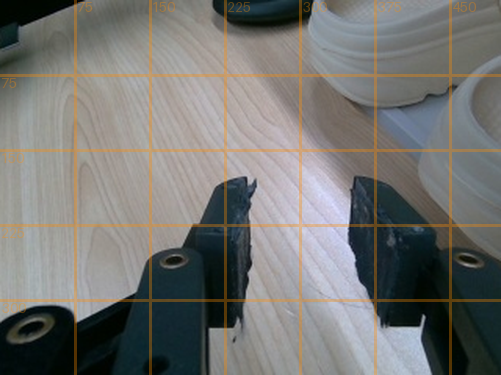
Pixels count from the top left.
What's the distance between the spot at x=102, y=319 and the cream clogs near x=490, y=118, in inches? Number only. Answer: 6.2
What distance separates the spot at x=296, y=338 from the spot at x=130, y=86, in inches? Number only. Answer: 9.3
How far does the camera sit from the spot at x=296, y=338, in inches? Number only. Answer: 6.0
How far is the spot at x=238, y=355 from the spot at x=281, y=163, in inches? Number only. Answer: 4.3
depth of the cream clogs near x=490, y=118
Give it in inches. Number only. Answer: 5.4
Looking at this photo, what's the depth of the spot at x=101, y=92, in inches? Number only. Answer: 11.5
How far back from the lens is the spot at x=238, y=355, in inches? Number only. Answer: 6.1
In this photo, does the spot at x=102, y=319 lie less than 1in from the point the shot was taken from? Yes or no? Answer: No.
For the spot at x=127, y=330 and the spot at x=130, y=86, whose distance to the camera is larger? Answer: spot at x=130, y=86
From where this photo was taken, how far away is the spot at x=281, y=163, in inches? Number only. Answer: 8.3
